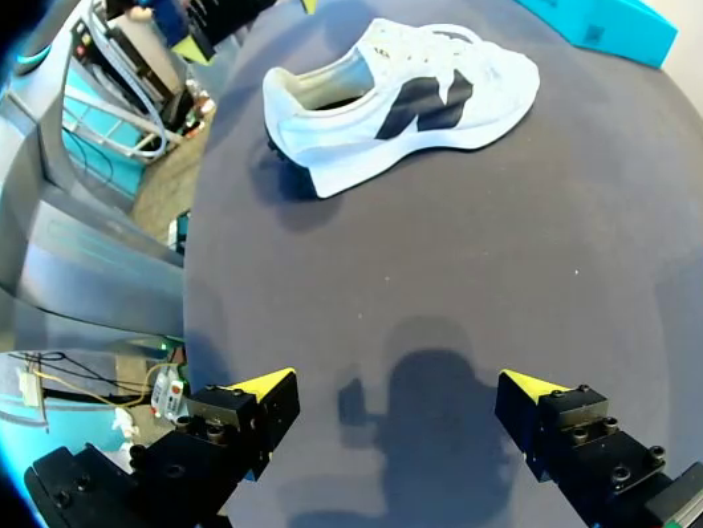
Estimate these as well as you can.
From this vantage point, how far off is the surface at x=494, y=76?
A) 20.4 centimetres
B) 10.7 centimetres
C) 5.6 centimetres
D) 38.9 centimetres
A)
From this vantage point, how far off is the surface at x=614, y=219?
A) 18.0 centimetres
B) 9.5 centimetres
A)
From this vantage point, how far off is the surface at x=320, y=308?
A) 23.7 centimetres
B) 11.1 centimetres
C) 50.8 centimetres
A)
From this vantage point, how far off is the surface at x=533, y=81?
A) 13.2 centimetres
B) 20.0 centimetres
B)
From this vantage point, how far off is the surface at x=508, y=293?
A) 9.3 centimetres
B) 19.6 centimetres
B)
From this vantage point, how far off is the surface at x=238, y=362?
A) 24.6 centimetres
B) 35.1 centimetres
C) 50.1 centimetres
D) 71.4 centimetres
A)
